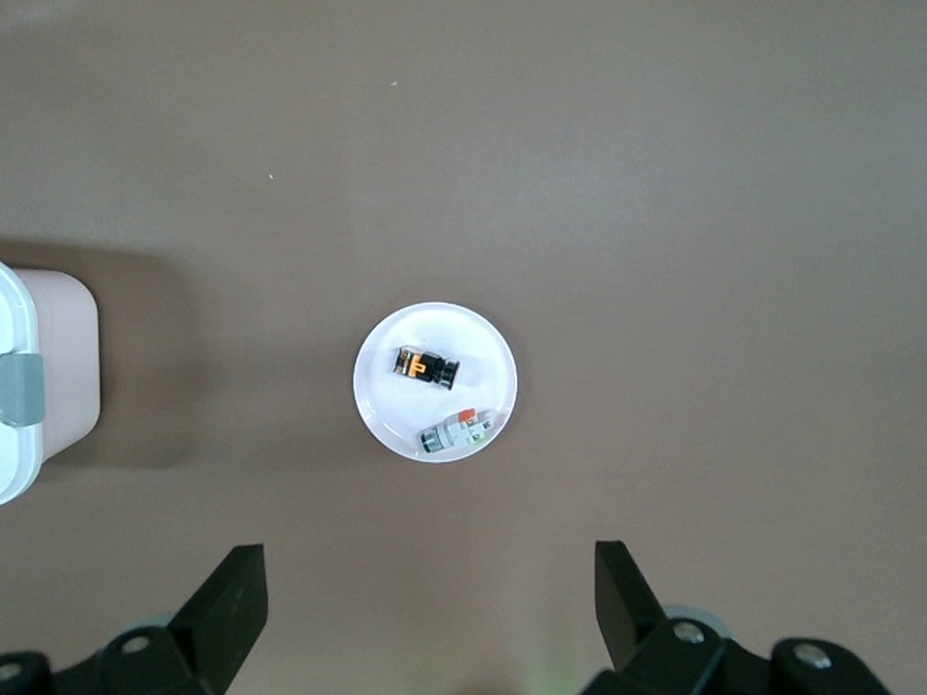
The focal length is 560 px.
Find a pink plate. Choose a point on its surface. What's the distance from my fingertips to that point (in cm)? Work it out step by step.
Where the fingertips would meet: pixel (429, 553), depth ≈ 16.4 cm
Pink plate: pixel (381, 414), depth ≈ 65.0 cm
Ahead = object depth - fingertip depth = 65.0 - 16.4 = 48.6 cm
Right of the fingertips ≈ -8.7 cm
Down from the fingertips ≈ 1.6 cm
Straight-line distance = √(ahead² + right² + down²) = √(48.6² + (-8.7)² + 1.6²) = 49.4 cm
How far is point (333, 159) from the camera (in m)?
0.61
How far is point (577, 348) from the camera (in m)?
0.65
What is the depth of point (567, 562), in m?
0.69
